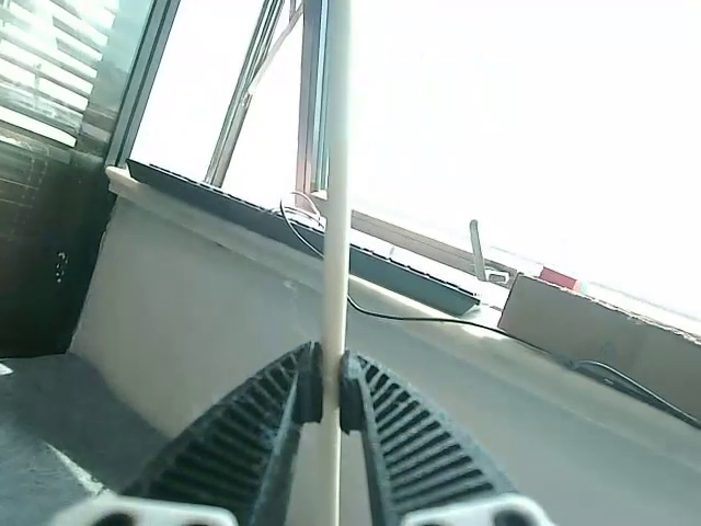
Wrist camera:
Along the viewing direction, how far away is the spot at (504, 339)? 16 inches
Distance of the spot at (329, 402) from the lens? 5 inches
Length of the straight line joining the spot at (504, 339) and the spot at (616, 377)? 3 inches
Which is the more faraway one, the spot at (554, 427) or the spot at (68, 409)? The spot at (68, 409)
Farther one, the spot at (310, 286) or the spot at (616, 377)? The spot at (310, 286)
